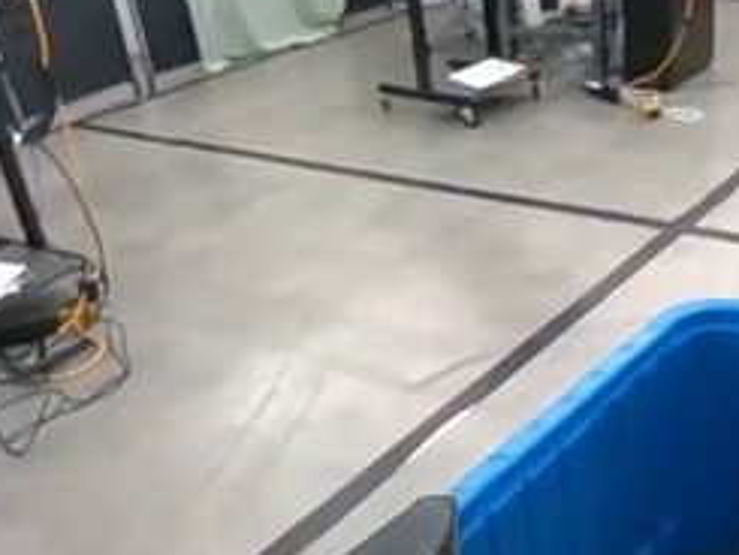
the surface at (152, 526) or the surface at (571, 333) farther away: The surface at (571, 333)
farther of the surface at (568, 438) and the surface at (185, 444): The surface at (185, 444)
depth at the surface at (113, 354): 2.96 m
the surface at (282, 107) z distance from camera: 5.03 m
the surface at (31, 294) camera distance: 3.09 m
